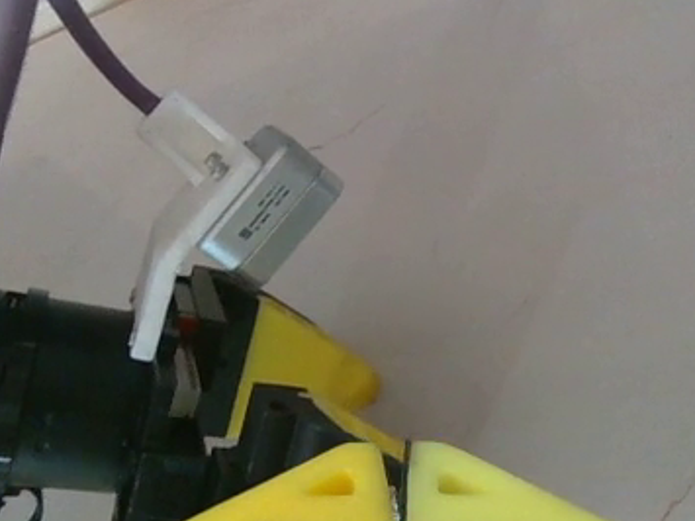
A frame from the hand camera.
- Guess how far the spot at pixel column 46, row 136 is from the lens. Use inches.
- That's 23.0 in.
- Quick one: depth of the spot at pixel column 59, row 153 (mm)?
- 559 mm or so.
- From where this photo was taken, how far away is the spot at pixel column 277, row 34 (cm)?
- I'd estimate 49.8 cm.
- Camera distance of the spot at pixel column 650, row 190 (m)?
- Approximately 0.306 m.
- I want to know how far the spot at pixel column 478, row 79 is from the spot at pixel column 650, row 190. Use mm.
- 118 mm
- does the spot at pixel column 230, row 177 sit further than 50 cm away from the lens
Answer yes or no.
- no
